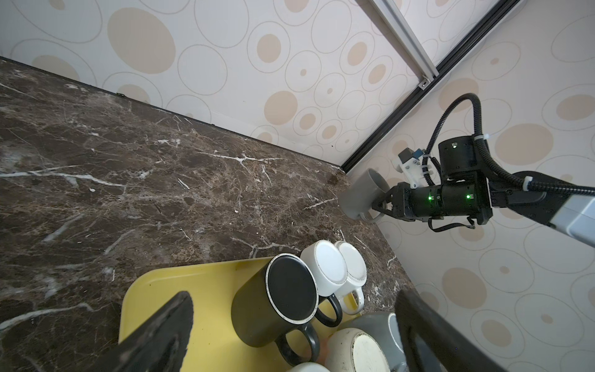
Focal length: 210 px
Q: how far are the fingertips from the yellow tray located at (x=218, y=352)?
Answer: Around 9.1 in, I'd say.
How much farther forward along the tool axis is the grey mug located at (x=370, y=186) than the fingertips?
Answer: 15.0 in or so.
Left or right: where is the grey mug located at (x=370, y=186) relative to the jaws?
Answer: Hmm, right.
Give the horizontal offset in the image from the fingertips to the white mug located at (x=354, y=260).
Answer: Approximately 4.5 in right.
The white mug located at (x=354, y=260) — how far ahead of the fingertips along the approach axis?
Answer: Estimated 9.0 in.
